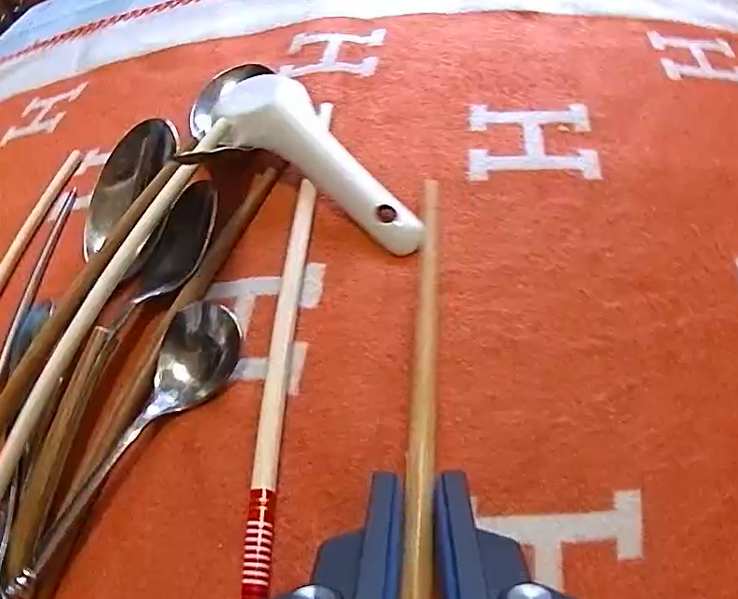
Q1. Length of the straight line joining the spot at 617,415 and the spot at 459,103 (mm)? Reply in plain English.
A1. Somewhere around 137 millimetres.

Q2. Using depth, how far is the spot at 10,279 from the spot at 715,73 (mm)? Reply in plain English.
A2. 317 millimetres or so.

Q3. For the log: distance between the spot at 207,125 and the spot at 186,235 (mm)? Reply in plain English.
A3. Approximately 62 millimetres.

Q4. The spot at 459,103 or the spot at 617,415, which one's closer? Reply in plain English.
A4. The spot at 617,415 is closest.

Q5. Which is more close to camera, the spot at 715,73 or the spot at 186,235? Reply in plain English.
A5. The spot at 186,235.

Q6. How far from the camera would you say the spot at 10,279 is (mm)? Reply in plain English.
A6. 199 millimetres from the camera.

Q7. Depth to the spot at 207,125, please. In mm, please. Reply in plain English.
A7. Roughly 215 millimetres from the viewpoint.

Q8. In this picture, how far from the camera is the spot at 633,0 (mm)? Reply in plain English.
A8. That's 257 millimetres.

